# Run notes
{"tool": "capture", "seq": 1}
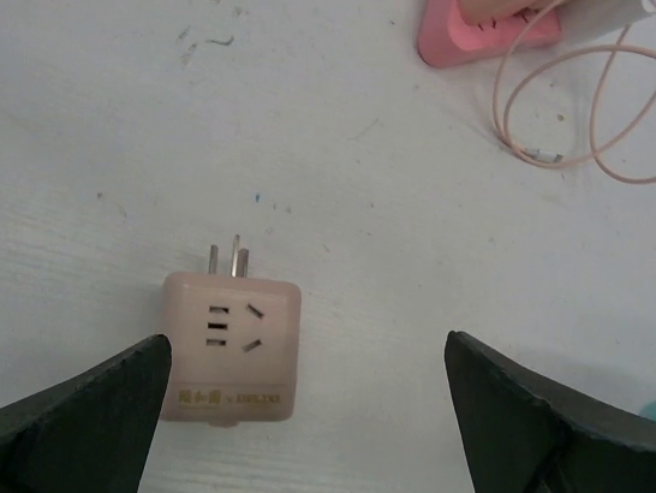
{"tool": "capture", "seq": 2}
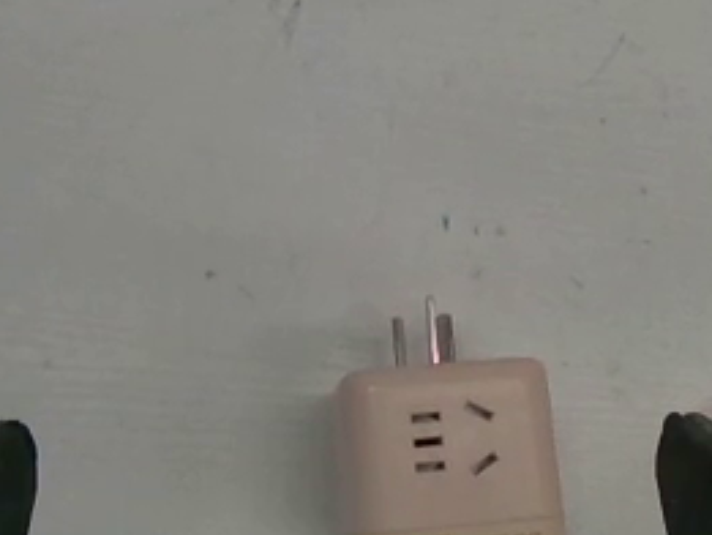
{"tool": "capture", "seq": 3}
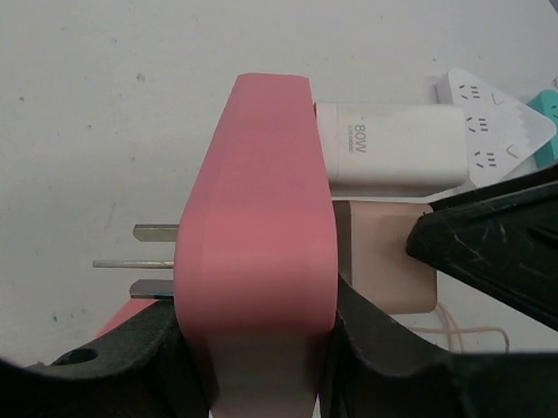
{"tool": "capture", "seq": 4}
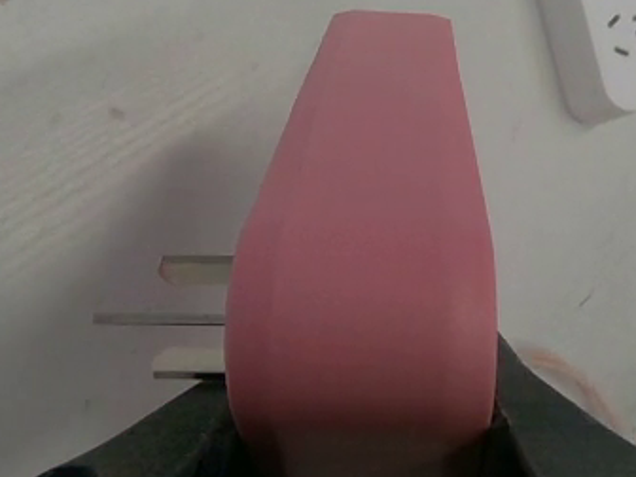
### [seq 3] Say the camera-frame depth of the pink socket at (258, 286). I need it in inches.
About 3 inches

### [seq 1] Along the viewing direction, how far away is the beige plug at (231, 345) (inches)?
About 7 inches

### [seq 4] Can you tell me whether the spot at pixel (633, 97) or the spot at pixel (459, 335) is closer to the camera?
The spot at pixel (459, 335)

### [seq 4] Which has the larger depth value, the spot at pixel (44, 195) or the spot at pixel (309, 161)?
The spot at pixel (44, 195)

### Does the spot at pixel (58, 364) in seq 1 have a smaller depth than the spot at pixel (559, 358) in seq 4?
Yes

